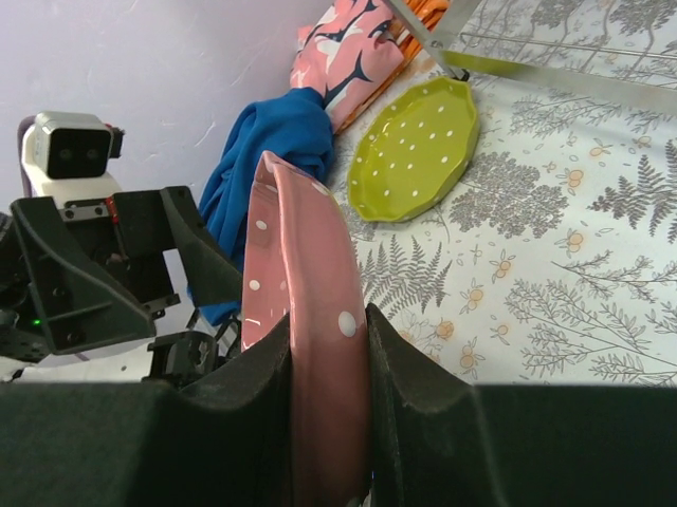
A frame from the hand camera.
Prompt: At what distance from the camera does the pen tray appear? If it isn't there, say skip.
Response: skip

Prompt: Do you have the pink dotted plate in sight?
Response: yes

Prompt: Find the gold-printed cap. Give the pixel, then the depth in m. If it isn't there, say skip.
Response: skip

